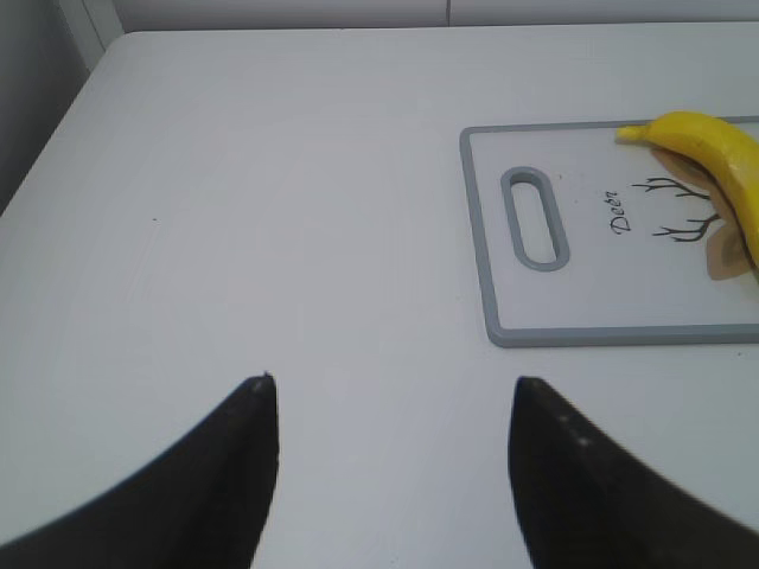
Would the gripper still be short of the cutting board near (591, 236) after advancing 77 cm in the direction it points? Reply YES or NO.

NO.

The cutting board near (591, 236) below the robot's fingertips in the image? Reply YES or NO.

NO.

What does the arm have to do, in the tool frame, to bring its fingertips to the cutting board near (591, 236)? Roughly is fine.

Right by 15 cm / down by 6 cm / forward by 32 cm.

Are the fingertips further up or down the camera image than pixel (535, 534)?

Up.

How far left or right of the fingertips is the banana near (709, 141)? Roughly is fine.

Right by 25 cm.

